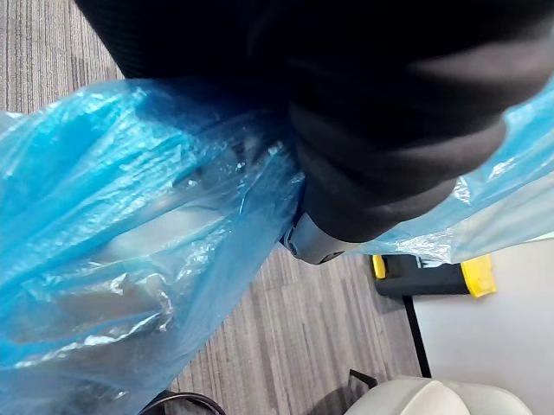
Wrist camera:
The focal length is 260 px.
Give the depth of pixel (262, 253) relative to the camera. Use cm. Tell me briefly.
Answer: The camera's distance to pixel (262, 253) comes out to 10.1 cm.
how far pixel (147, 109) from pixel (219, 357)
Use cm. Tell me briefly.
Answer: The estimated distance from pixel (219, 357) to pixel (147, 109) is 76.9 cm.
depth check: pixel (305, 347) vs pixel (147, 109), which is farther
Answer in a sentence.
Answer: Of pixel (305, 347) and pixel (147, 109), the more remote from the camera is pixel (305, 347).
